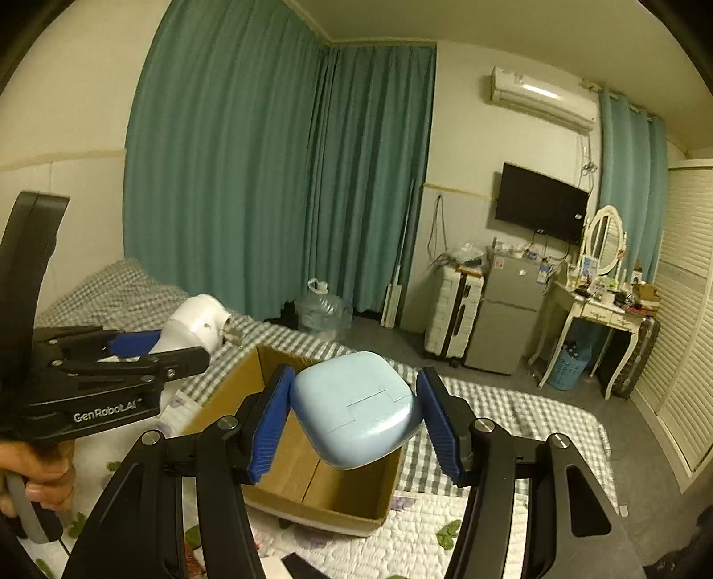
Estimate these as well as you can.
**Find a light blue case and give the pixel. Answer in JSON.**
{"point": [357, 408]}

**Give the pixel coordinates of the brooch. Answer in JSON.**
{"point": null}

